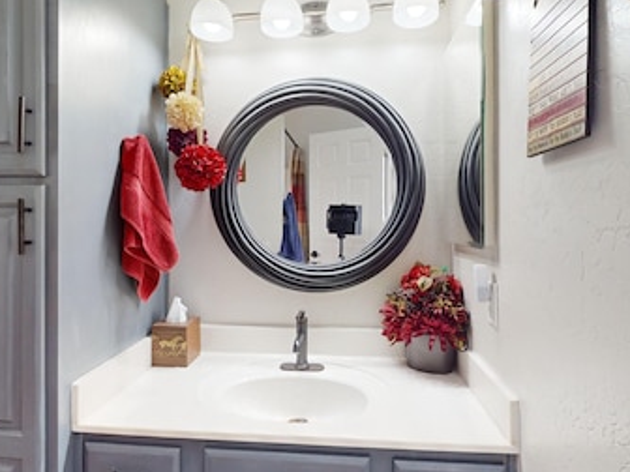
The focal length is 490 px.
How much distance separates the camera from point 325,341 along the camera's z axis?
1727 millimetres

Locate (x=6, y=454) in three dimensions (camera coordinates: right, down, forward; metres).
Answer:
(-0.70, 0.49, 1.13)

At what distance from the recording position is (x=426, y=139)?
1700mm

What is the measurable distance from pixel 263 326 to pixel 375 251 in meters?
0.47

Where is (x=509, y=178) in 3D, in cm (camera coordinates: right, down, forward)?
(44, -13, 112)

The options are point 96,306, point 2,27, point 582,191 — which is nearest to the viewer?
point 582,191

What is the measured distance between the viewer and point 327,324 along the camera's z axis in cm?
174

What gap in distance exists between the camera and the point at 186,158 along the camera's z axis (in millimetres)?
1581

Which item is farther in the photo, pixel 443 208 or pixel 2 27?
pixel 443 208

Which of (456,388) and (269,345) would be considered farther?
(269,345)

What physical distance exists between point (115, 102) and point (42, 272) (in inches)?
20.6

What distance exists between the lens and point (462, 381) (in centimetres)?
152

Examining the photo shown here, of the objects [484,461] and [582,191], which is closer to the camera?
[582,191]

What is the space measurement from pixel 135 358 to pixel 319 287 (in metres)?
0.63

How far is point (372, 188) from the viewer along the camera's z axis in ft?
5.62

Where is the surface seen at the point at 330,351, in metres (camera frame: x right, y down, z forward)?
(0.05, 0.39, 1.73)

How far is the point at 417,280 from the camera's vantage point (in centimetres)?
157

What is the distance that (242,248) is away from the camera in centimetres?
172

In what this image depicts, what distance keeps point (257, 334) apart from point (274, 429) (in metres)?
0.56

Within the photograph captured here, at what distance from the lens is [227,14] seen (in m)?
1.63

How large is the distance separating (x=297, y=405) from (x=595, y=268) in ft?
3.52

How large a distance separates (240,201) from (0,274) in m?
0.82

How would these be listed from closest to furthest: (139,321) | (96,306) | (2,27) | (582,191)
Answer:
(582,191), (2,27), (96,306), (139,321)
